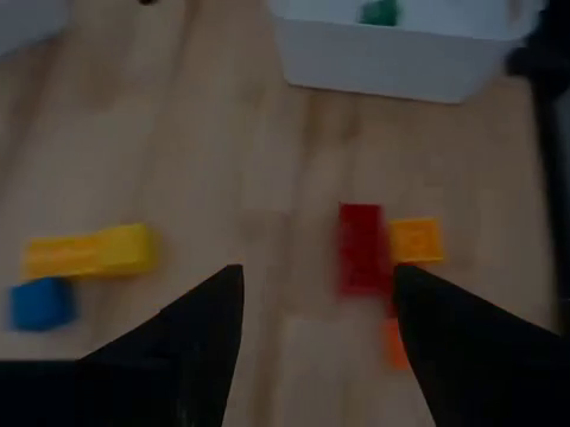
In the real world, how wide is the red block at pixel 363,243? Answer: Approximately 0.035 m.
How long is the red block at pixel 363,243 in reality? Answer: Probably 0.064 m.
